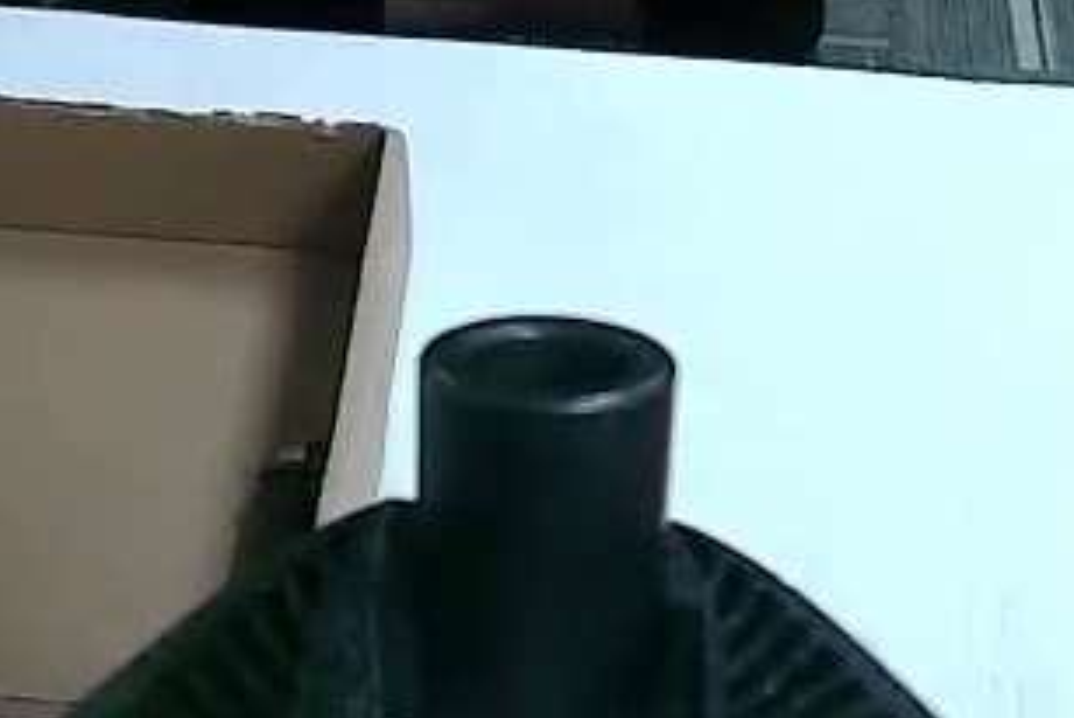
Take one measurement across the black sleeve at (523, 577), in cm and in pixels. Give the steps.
True size ≈ 2.3 cm
Endpoints: (410, 568), (664, 590)
Size in the image = √((664 − 410)² + (590 − 568)²) = 255 px
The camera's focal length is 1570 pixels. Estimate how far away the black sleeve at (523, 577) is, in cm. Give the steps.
Distance from the camera = focal length × true size ÷ size in the image = 1570 × 2.3 ÷ 255 = 14.2 cm
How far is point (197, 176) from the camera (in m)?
0.399
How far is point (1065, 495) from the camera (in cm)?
38.6
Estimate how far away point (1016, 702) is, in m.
0.357
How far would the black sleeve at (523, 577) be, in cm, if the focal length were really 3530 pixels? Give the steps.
Distance from the camera = focal length × true size ÷ size in the image = 3530 × 2.3 ÷ 255 = 31.8 cm
